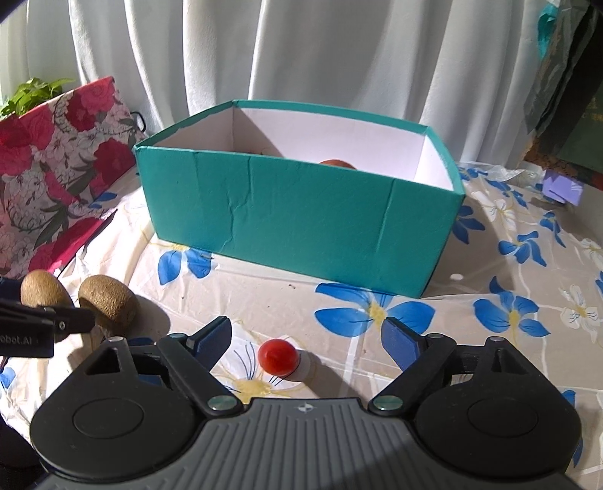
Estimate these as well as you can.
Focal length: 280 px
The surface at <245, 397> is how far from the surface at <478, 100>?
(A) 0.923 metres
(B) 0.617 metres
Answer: (B) 0.617 metres
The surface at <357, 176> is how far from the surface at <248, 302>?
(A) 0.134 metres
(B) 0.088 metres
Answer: (A) 0.134 metres
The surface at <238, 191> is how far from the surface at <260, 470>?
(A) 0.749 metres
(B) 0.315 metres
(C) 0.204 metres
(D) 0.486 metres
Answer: (C) 0.204 metres
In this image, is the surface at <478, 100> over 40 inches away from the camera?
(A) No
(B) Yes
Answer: (A) No
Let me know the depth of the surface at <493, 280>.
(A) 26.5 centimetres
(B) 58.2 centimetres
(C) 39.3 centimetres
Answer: (A) 26.5 centimetres
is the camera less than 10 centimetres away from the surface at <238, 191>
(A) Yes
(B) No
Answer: (B) No
